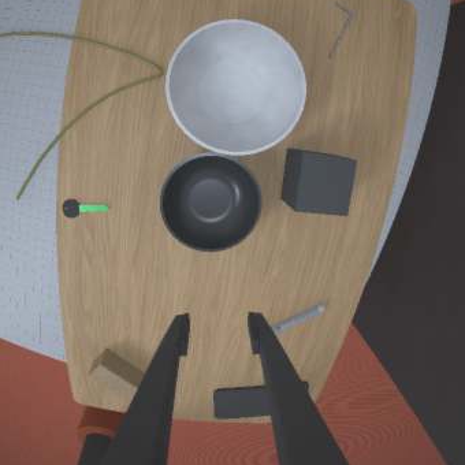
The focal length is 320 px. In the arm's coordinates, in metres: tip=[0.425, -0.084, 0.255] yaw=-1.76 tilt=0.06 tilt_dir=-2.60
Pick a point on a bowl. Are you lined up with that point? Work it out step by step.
Bowl: pixel (211, 201)
Going straight down, the gripper lands at: (207, 200)
Offset right in the picture ≈ 0.004 m
Offset up in the picture ≈ -0.001 m
Picture right, in the arm's axes = (cos(yaw), sin(yaw)) = (cos(-1.76), sin(-1.76)) = (-0.188, -0.982)
Picture up, in the arm's axes = (-sin(yaw), cos(yaw)) = (0.982, -0.188)
Move = offset right · picture right + offset up · picture up = 0.004 · (-0.188, -0.982) + (-0.001) · (0.982, -0.188) = (-0.002, -0.004) m
New position = tip + move = (0.425, -0.084) + (-0.002, -0.004) = (0.423, -0.088) m
Distance to move = √((-0.002)² + (-0.004)²) = 0.004 m
Lined up (within 0.02 m)? 0.004 < 0.02, so yes
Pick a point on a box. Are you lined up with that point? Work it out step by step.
Box: pixel (116, 375)
Going straight down, the gripper lands at: (207, 200)
Offset right in the picture ≈ -0.122 m
Offset up in the picture ≈ -0.210 m
Picture right, in the arm's axes = (cos(yaw), sin(yaw)) = (cos(-1.76), sin(-1.76)) = (-0.188, -0.982)
Picture up, in the arm's axes = (-sin(yaw), cos(yaw)) = (0.982, -0.188)
Move = offset right · picture right + offset up · picture up = -0.122 · (-0.188, -0.982) + (-0.210) · (0.982, -0.188) = (-0.183, 0.159) m
New position = tip + move = (0.425, -0.084) + (-0.183, 0.159) = (0.242, 0.075) m
Distance to move = √((-0.183)² + 0.159²) = 0.242 m
Lined up (within 0.02 m)? 0.242 ≥ 0.02, so no
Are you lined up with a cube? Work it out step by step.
Cube: pixel (317, 182)
Going straight down, the gripper lands at: (207, 200)
Offset right in the picture ≈ 0.100 m
Offset up in the picture ≈ 0.026 m
Picture right, in the arm's axes = (cos(yaw), sin(yaw)) = (cos(-1.76), sin(-1.76)) = (-0.188, -0.982)
Picture up, in the arm's axes = (-sin(yaw), cos(yaw)) = (0.982, -0.188)
Move = offset right · picture right + offset up · picture up = 0.100 · (-0.188, -0.982) + 0.026 · (0.982, -0.188) = (0.007, -0.103) m
New position = tip + move = (0.425, -0.084) + (0.007, -0.103) = (0.432, -0.187) m
Distance to move = √(0.007² + (-0.103)²) = 0.103 m
Lined up (within 0.02 m)? 0.103 ≥ 0.02, so no
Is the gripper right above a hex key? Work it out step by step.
Hex key: pixel (342, 29)
Going straight down, the gripper lands at: (207, 200)
Offset right in the picture ≈ 0.150 m
Offset up in the picture ≈ 0.190 m
Picture right, in the arm's axes = (cos(yaw), sin(yaw)) = (cos(-1.76), sin(-1.76)) = (-0.188, -0.982)
Picture up, in the arm's axes = (-sin(yaw), cos(yaw)) = (0.982, -0.188)
Move = offset right · picture right + offset up · picture up = 0.150 · (-0.188, -0.982) + 0.190 · (0.982, -0.188) = (0.158, -0.183) m
New position = tip + move = (0.425, -0.084) + (0.158, -0.183) = (0.583, -0.267) m
Distance to move = √(0.158² + (-0.183)²) = 0.242 m
Lined up (within 0.02 m)? 0.242 ≥ 0.02, so no
